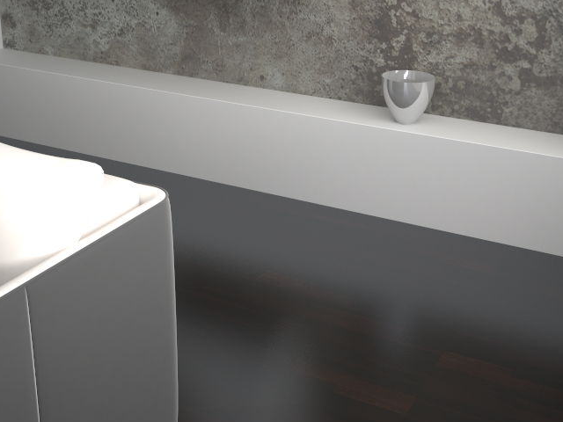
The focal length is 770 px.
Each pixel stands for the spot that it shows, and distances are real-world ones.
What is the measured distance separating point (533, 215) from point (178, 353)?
1.41 meters

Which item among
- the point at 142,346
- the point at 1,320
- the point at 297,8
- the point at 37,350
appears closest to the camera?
the point at 1,320

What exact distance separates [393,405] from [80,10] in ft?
9.03

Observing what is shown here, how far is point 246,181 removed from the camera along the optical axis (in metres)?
3.47

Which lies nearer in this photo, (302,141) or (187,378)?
(187,378)

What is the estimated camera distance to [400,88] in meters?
2.97

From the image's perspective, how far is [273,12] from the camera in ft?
11.2

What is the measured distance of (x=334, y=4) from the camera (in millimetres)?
3259

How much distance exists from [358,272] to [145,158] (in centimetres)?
139

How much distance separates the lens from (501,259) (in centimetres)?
285

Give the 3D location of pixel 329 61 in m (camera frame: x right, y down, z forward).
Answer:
(0.21, -0.66, 3.37)

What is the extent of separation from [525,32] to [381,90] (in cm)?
68

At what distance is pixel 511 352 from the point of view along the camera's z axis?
230cm

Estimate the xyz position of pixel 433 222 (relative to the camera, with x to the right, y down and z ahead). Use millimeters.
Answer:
(607, 48, 3086)

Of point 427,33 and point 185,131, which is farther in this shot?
point 185,131

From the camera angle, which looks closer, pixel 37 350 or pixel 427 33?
pixel 37 350

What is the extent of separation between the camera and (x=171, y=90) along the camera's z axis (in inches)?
139

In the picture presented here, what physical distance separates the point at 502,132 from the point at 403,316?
95 centimetres

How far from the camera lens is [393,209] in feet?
10.3

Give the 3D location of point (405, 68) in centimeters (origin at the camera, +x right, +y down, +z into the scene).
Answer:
(52, -60, 320)

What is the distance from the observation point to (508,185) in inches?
113

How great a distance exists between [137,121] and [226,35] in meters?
0.58

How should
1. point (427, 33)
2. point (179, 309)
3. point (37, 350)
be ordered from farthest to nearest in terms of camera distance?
point (427, 33) → point (179, 309) → point (37, 350)
